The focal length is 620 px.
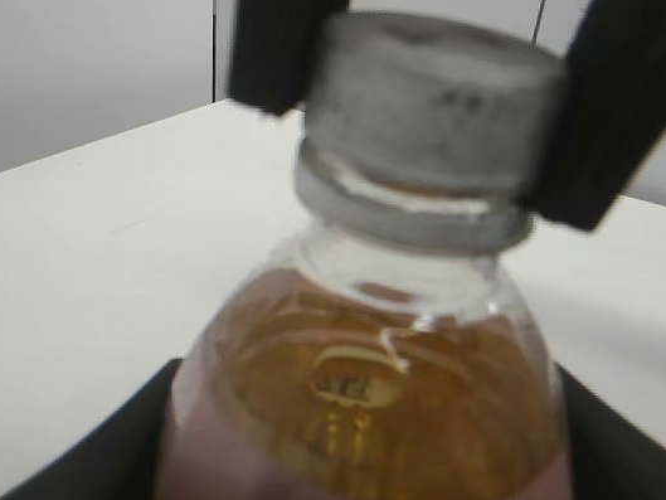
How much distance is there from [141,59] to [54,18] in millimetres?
122

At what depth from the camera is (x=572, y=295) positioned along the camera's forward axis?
43.8 cm

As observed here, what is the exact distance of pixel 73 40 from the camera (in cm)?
64.1

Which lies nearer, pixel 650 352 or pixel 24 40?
pixel 650 352

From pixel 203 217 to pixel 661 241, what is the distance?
0.388 meters

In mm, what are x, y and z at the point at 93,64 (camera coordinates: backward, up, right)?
(-672, 201, -259)

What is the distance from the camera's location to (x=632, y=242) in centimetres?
52.4

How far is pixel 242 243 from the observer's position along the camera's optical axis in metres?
0.459

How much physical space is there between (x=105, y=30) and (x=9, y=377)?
47.1 cm

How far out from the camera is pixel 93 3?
2.114ft

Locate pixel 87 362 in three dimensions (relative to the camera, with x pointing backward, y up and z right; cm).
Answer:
(-32.9, -5.8, -12.7)

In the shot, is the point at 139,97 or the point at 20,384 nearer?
the point at 20,384

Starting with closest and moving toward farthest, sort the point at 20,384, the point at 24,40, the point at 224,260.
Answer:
the point at 20,384 → the point at 224,260 → the point at 24,40

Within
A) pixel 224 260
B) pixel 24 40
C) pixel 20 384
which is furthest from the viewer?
pixel 24 40

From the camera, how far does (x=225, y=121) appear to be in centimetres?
69.0

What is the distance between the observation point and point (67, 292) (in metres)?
0.380

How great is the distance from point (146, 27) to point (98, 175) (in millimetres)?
266

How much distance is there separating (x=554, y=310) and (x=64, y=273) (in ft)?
1.046

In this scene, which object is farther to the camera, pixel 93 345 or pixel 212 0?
pixel 212 0

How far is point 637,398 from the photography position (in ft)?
1.149

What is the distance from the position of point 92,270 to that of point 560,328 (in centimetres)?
30.4

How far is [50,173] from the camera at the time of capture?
0.518m

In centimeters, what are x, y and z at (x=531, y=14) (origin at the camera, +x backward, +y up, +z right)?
(-60.2, 23.3, 19.7)
